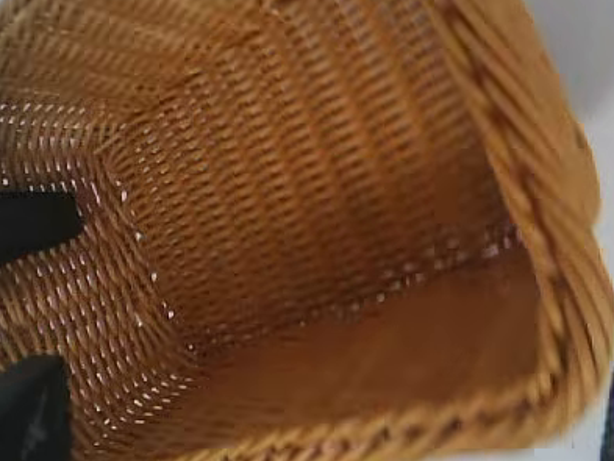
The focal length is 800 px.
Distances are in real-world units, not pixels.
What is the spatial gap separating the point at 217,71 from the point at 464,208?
14.6 centimetres

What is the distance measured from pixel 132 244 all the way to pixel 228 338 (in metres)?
0.071

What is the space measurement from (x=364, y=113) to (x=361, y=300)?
0.082m

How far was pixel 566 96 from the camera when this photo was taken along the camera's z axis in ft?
0.942

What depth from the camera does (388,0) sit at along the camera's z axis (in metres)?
0.319

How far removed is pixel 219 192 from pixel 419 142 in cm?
11.8

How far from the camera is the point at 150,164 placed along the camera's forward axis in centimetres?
41.8

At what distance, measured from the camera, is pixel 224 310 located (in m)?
0.406

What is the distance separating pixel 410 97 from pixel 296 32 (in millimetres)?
66

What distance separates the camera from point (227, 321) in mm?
405

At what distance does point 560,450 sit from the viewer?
31.1 cm

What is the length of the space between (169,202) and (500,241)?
0.184 metres

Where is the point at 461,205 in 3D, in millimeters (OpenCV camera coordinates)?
(61, -10, 311)

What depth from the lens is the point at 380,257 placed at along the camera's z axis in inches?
13.42

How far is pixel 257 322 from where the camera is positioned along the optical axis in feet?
1.292

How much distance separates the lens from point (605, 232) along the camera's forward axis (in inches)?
11.23

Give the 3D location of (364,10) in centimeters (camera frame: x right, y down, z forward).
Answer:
(2.4, -9.1, 32.7)

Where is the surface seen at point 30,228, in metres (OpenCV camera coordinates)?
(-0.126, -0.001, 0.373)
